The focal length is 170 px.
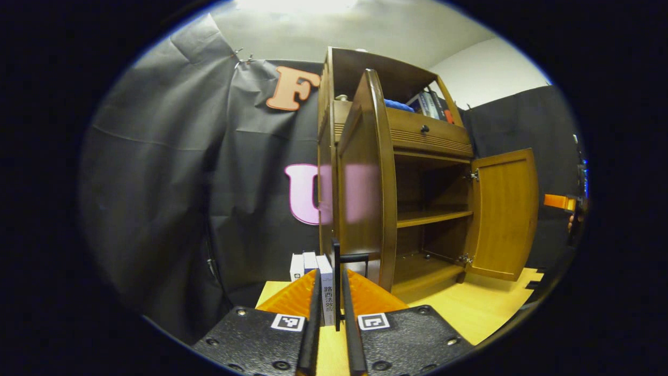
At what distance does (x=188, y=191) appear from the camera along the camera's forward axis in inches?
13.27

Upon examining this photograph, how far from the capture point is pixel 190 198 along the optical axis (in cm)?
34.6

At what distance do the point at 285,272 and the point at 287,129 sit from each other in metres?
0.699

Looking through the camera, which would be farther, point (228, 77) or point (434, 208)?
point (434, 208)

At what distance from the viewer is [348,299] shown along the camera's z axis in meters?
0.087

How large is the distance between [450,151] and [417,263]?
56.1 centimetres

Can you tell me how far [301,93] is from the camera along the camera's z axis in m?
0.719

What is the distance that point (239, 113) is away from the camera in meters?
0.552

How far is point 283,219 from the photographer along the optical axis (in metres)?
0.657

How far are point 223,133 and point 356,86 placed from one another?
26.57 inches

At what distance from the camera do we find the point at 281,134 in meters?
0.669

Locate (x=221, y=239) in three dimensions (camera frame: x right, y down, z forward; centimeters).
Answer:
(-36.6, 18.9, 44.6)

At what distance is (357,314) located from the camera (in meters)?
0.070

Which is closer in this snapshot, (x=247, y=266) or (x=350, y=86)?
(x=247, y=266)

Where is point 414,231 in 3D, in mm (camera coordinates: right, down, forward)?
(418, 256, 790)

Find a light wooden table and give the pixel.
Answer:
(487, 311)

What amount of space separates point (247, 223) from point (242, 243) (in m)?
0.083

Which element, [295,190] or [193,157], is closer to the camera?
[193,157]
